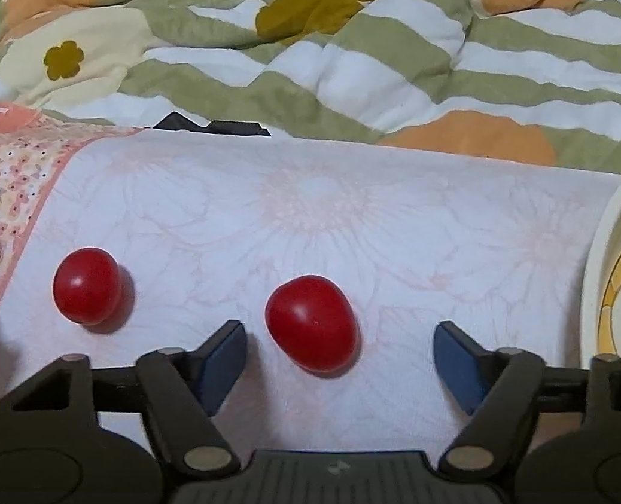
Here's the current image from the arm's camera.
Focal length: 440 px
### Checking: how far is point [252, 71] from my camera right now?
0.519 metres

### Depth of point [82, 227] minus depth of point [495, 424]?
0.138 metres

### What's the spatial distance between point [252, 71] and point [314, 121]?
0.145 metres

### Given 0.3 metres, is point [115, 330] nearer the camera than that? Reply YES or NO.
YES

